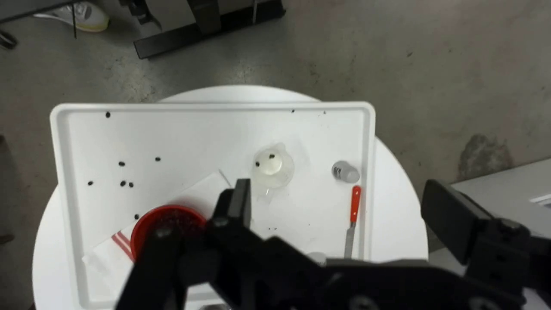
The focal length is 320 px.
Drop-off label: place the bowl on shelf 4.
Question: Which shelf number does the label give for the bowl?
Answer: The label gives shelf 4 for the bowl.

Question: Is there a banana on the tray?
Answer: No, there is no banana on the tray.

Question: Any idea how far the orange-handled knife at (353, 223) is from the spot at (348, 113)? (Unit: feet)
Answer: 0.8 feet

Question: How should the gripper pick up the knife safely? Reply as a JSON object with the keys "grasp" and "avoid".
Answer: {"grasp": "the handle", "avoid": "the blade"}

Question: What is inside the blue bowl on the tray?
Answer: The bowl is red rather than blue, and it holds small dark pieces that look like beans.

